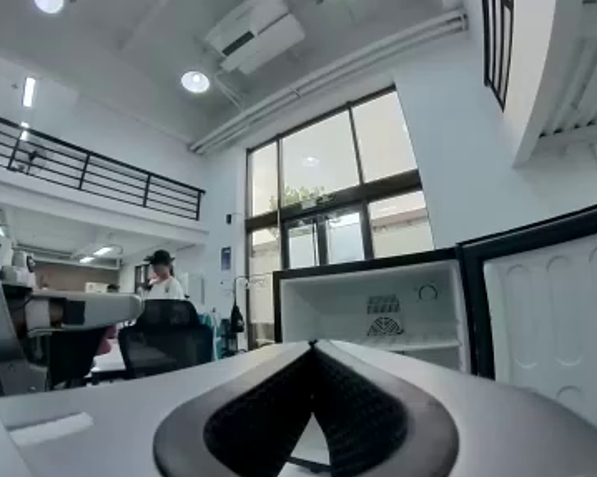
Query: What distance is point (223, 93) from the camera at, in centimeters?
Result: ~447.2 centimeters
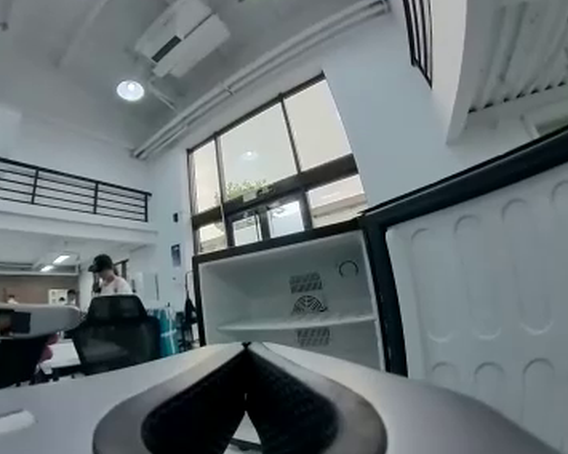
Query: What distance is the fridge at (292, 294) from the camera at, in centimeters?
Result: ~65.2 centimeters
